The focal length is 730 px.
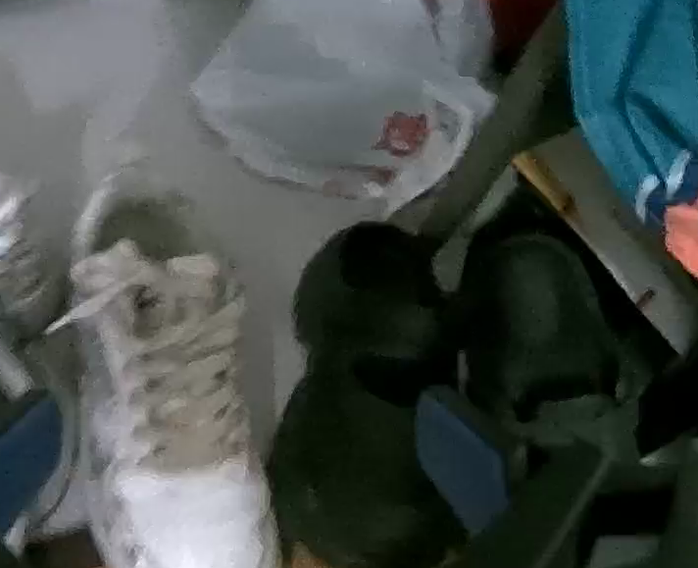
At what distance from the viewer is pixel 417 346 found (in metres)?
0.426

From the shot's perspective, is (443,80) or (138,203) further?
(443,80)

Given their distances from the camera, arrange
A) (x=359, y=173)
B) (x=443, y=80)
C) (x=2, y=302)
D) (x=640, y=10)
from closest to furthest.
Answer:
(x=640, y=10), (x=2, y=302), (x=443, y=80), (x=359, y=173)

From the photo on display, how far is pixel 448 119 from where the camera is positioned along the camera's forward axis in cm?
51.9

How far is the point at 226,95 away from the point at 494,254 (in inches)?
9.96

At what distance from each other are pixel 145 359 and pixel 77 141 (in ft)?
0.848

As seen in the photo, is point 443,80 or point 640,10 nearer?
point 640,10

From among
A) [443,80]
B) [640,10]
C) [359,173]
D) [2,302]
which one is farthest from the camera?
[359,173]

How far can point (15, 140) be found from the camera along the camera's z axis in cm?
53.0

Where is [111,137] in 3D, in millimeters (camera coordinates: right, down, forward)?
(-194, -120, 564)

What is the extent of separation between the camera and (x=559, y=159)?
1.775ft

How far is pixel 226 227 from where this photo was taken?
548mm

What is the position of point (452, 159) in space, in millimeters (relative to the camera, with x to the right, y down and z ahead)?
(75, -87, 510)

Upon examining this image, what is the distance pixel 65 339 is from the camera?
41.0 cm

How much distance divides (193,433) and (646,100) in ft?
0.907

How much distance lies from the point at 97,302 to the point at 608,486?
0.332m

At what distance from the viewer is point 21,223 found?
15.65 inches

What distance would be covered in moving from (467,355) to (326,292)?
0.099 m

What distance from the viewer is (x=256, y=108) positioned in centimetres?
55.9

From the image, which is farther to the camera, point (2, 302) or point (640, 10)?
point (2, 302)

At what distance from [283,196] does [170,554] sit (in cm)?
31.9

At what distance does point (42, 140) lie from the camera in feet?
1.769

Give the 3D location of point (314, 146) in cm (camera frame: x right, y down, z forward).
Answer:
(-2.7, -11.0, 57.6)
